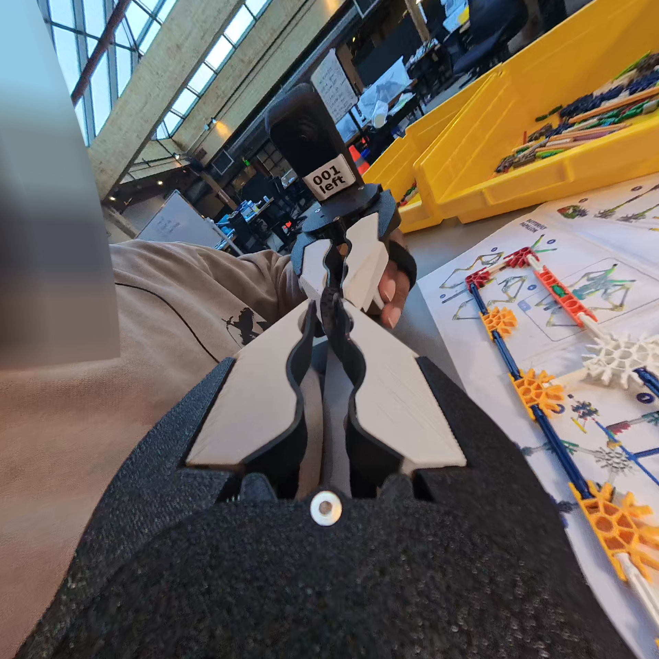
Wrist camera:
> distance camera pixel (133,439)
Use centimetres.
About 19.7cm.
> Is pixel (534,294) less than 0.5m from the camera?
Yes.
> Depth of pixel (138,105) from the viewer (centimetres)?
About 424.3cm.
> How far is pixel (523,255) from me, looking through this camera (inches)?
About 10.5in.
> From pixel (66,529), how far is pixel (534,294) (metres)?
About 0.362m.
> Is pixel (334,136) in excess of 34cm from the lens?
No.
